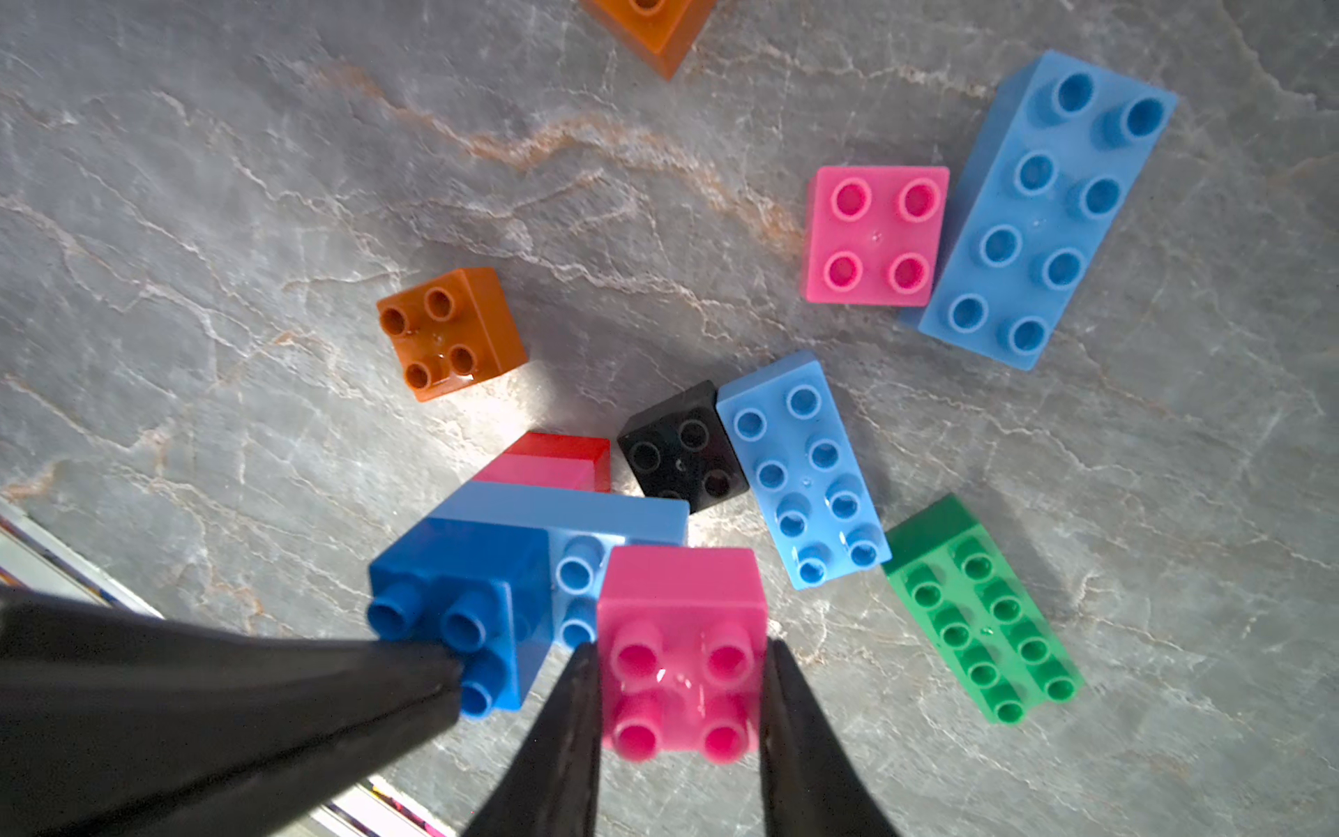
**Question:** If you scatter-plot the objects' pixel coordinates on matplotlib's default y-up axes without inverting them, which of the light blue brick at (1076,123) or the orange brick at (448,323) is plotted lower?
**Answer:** the light blue brick

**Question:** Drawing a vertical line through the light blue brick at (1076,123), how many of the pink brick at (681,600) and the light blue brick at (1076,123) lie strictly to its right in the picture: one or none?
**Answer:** none

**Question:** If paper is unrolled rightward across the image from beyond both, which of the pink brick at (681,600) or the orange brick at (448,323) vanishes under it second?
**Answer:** the pink brick

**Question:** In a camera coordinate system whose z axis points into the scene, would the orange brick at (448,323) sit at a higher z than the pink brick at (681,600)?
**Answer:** yes

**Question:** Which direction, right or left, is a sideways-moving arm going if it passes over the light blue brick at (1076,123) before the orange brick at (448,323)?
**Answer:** left

